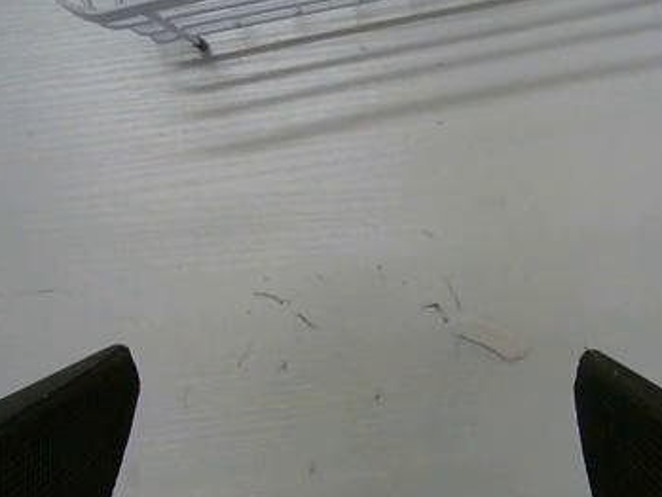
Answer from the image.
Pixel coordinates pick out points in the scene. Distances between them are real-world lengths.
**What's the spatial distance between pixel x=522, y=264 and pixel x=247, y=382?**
They're about 15.6 cm apart.

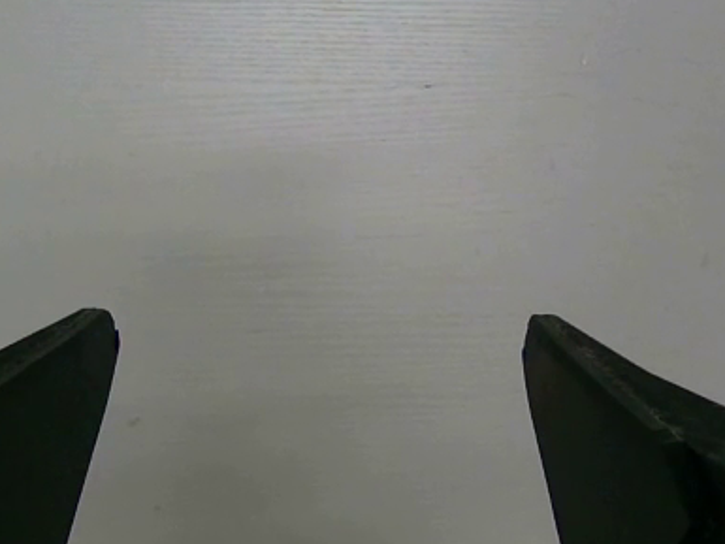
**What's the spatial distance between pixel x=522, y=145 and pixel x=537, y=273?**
They're about 6.5 cm apart.

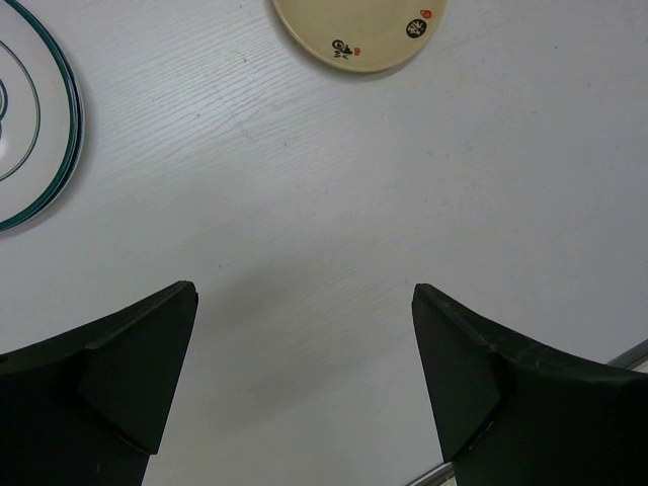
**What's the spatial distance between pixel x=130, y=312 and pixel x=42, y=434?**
They're about 4.3 cm apart.

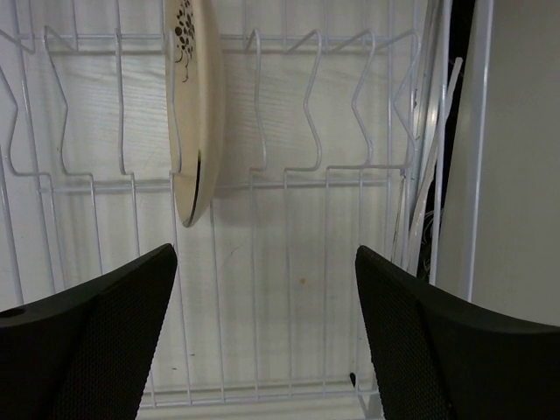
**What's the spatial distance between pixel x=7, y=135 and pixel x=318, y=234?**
They're about 27.0 cm apart.

